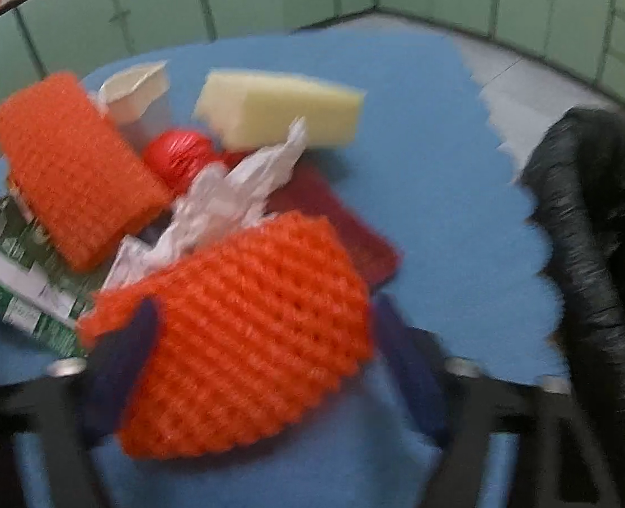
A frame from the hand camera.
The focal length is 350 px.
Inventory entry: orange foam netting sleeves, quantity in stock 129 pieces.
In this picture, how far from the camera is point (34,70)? It's about 0.926 m away.
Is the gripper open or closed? Open, fingers apart
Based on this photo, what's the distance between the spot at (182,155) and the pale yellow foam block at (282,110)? Around 0.061 m.
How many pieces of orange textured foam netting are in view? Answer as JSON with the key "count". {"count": 2}
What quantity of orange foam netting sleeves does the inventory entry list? The entry lists 129 pieces in stock.
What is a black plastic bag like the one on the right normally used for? Holding rubbish
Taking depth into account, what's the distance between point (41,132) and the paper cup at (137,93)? My estimate is 0.061 m.
